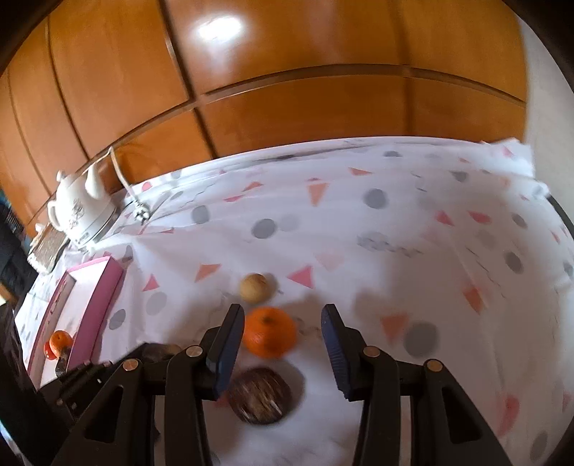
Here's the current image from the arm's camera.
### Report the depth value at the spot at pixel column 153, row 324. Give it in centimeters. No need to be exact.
The estimated depth of the spot at pixel column 153, row 324 from the camera is 19 cm.

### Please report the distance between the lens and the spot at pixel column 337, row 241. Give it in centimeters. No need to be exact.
The spot at pixel column 337, row 241 appears at a camera distance of 22 cm.

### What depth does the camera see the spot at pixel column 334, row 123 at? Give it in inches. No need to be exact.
The distance from the camera to the spot at pixel column 334, row 123 is 13 in.

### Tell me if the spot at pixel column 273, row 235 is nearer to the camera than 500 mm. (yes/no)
Yes.

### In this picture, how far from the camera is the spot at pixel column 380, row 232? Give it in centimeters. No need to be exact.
The spot at pixel column 380, row 232 appears at a camera distance of 22 cm.

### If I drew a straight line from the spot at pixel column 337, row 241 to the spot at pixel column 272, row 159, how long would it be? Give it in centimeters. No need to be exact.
A straight line from the spot at pixel column 337, row 241 to the spot at pixel column 272, row 159 would be 23 cm long.

